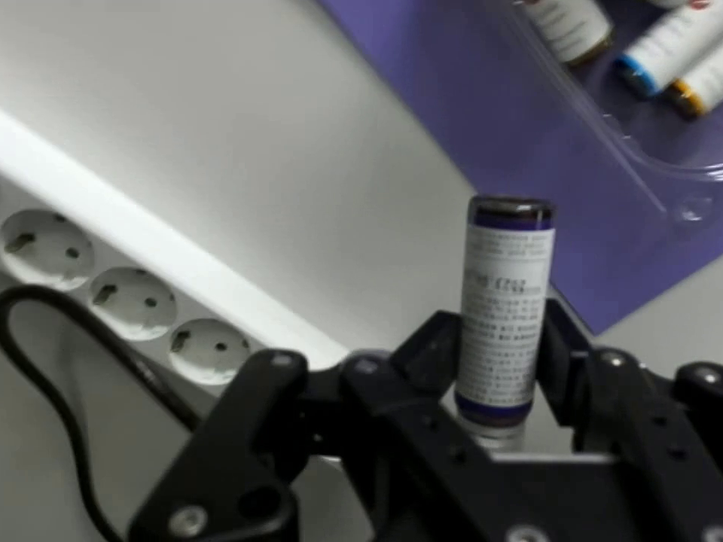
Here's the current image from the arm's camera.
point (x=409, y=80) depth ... 10.1 inches
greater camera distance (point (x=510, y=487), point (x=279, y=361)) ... point (x=279, y=361)
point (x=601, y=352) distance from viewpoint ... 5.0 inches
